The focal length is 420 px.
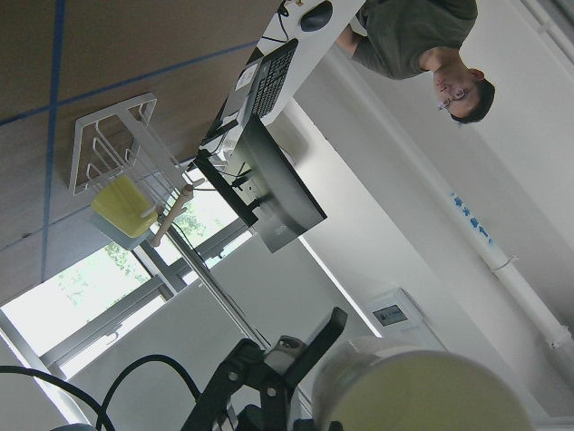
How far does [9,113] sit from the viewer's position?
1.615 ft

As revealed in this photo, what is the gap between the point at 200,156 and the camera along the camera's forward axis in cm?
125.9

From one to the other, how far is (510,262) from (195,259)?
1959mm

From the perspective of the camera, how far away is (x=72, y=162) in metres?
0.694

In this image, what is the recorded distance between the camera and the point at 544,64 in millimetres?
2163

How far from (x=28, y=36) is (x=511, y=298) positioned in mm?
2750

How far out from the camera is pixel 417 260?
2.417 m

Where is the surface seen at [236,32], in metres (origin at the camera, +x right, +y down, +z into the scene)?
(-0.084, -0.304, 0.701)

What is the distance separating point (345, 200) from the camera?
8.380 feet

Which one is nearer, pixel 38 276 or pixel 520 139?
pixel 38 276

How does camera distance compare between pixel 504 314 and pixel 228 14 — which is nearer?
pixel 228 14

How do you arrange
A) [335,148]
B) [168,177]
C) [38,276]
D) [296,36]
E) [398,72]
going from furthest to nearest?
[335,148] > [398,72] > [296,36] > [38,276] > [168,177]

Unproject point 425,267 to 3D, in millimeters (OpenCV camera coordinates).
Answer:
(791, 295, 2401)

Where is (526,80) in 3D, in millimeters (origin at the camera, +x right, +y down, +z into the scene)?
(1281, -723, 2251)

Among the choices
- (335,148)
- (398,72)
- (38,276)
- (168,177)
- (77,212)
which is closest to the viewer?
(168,177)

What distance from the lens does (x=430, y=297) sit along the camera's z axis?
8.192 feet

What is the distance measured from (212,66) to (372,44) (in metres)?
1.251

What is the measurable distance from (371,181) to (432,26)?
37.97 inches

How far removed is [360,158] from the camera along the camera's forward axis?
2452 mm

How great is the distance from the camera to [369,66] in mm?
1877

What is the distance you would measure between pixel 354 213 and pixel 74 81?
215.3 cm

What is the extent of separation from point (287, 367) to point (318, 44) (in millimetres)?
1325

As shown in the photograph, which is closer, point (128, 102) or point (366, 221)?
point (128, 102)
